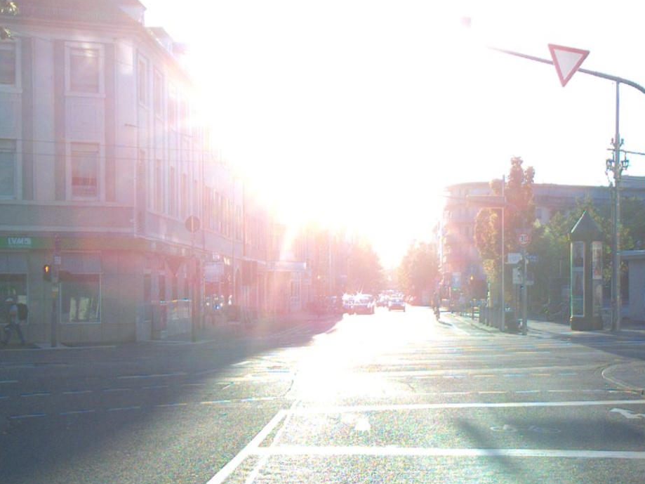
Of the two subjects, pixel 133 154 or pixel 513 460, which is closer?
pixel 513 460

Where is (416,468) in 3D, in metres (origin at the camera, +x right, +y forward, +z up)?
(0.85, 10.24, -1.97)

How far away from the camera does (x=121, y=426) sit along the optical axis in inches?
584

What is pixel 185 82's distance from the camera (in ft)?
173

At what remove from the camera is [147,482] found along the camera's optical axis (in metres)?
9.98

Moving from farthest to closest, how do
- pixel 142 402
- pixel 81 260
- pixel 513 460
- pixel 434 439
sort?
pixel 81 260 > pixel 142 402 > pixel 434 439 > pixel 513 460

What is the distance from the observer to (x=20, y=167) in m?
41.9

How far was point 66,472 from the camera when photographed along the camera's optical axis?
10.7 m

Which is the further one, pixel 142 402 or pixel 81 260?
pixel 81 260

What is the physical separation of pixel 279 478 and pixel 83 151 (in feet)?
113

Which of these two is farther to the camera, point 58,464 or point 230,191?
point 230,191

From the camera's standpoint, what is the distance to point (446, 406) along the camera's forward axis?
53.8ft

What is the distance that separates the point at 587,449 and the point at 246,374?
41.9 feet

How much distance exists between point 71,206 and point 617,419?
30733mm

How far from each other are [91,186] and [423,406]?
28813 mm

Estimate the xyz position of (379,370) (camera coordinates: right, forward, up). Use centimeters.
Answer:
(126, 2492, -270)

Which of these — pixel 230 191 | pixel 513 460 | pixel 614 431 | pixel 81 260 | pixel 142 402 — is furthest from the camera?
pixel 230 191

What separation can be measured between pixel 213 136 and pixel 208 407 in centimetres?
4566

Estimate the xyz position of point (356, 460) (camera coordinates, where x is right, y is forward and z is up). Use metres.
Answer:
(0.33, 10.94, -2.02)

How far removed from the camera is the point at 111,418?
1591 centimetres

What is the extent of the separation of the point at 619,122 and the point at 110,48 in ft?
73.9

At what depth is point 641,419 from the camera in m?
14.9

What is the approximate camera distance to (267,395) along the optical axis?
18374mm
